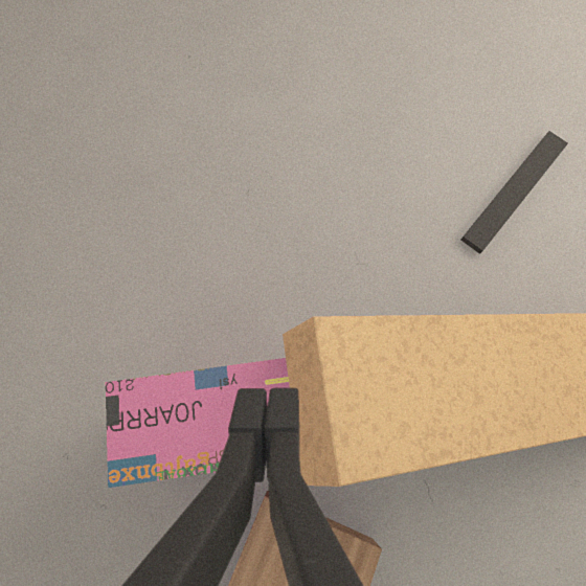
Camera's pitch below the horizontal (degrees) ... 73
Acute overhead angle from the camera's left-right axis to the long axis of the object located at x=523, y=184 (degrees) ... 50
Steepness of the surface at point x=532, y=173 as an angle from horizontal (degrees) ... 0
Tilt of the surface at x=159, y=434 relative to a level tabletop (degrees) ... 0
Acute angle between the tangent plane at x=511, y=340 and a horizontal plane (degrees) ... 26
